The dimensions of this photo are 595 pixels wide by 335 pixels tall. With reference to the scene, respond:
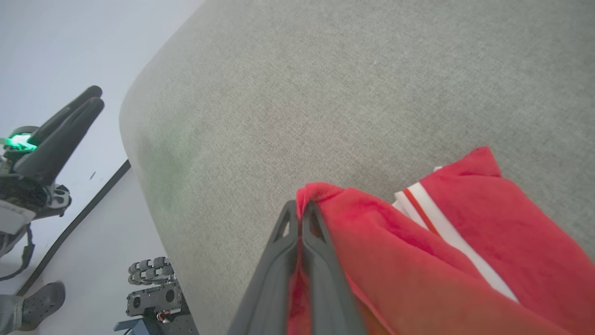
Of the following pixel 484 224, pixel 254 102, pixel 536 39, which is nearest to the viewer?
pixel 484 224

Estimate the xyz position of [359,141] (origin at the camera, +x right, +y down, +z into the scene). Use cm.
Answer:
(5.0, -2.1, 18.4)

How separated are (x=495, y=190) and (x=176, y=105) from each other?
1.165 ft

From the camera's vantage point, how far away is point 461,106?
0.535 feet

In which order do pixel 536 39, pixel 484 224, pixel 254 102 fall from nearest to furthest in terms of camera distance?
1. pixel 484 224
2. pixel 536 39
3. pixel 254 102

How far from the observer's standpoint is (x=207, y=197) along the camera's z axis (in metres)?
0.24

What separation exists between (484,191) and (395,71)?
119 mm

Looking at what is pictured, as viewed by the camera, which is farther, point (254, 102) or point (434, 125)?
point (254, 102)

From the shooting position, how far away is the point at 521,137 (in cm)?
14.2

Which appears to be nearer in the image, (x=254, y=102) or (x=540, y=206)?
(x=540, y=206)

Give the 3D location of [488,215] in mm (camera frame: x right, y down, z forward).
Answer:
(101, 25, 118)

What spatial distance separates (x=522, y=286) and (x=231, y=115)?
0.869 ft

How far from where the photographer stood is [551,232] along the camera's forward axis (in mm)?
107

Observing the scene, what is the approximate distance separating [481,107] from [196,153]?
0.895 ft

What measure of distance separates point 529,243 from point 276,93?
0.723ft

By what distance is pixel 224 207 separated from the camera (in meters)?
0.23

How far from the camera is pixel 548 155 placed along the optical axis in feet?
0.44

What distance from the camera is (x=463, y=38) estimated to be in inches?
7.23

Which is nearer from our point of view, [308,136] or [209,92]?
[308,136]

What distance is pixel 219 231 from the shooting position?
0.22m

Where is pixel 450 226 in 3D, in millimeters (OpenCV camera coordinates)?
(83, 32, 123)

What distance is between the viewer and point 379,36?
8.48 inches

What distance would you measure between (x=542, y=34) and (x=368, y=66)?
13.1 cm
